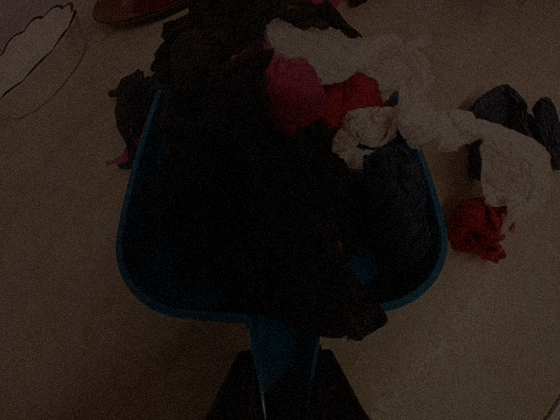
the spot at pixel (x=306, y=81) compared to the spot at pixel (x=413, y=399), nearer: The spot at pixel (x=306, y=81)
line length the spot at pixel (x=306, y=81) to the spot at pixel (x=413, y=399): 0.150 meters
